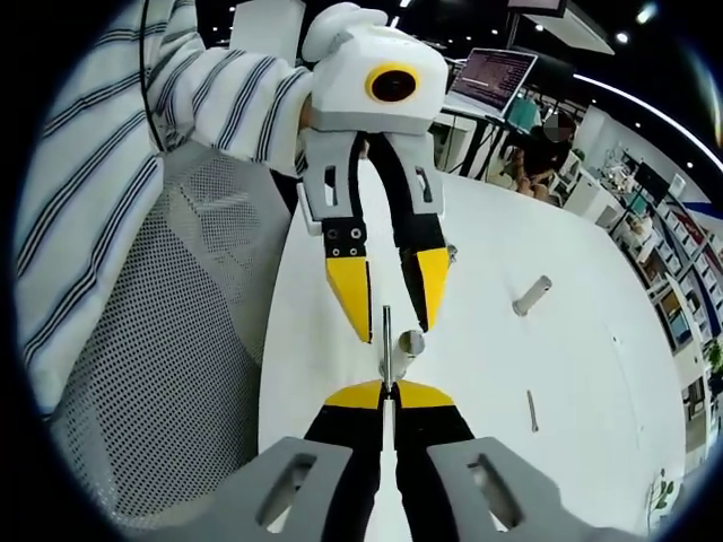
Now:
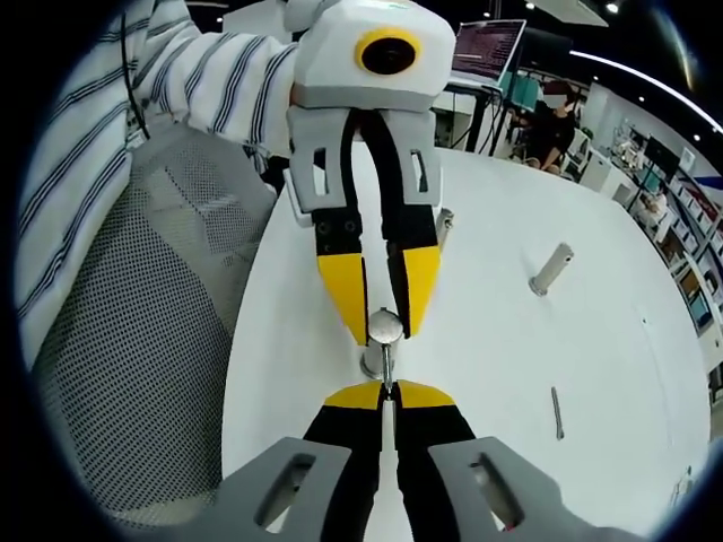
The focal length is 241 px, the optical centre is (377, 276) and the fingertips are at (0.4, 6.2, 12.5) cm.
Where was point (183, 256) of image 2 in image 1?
[199, 260]
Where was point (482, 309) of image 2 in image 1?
[474, 326]
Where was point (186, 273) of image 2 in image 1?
[204, 278]
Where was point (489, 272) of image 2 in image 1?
[480, 295]
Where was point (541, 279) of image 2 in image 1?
[523, 303]
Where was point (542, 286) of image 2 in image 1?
[524, 308]
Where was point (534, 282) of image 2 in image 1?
[517, 305]
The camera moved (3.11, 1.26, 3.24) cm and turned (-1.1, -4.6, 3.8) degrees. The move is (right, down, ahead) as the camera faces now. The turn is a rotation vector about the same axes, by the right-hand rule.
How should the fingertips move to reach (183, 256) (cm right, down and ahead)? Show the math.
In image 1: (199, 260)
Lens distortion: too large to triangulate
Depth by eye ≈ 16.4 cm
Right of the camera ≈ -17.4 cm
Down from the camera ≈ -1.7 cm
Offset = (right, down, depth) − fingertips = (-17.4, -1.7, 16.4) − (0.4, 6.2, 12.5) = (-17.8, -7.9, 3.9) cm
Between the fingers? no
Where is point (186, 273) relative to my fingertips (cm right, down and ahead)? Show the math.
In image 1: (204, 278)
Lens distortion: too large to triangulate
Depth by eye ≈ 16.6 cm
Right of the camera ≈ -17.1 cm
Down from the camera ≈ -0.2 cm
Offset = (right, down, depth) − fingertips = (-17.1, -0.2, 16.6) − (0.4, 6.2, 12.5) = (-17.5, -6.4, 4.1) cm
Between the fingers? no
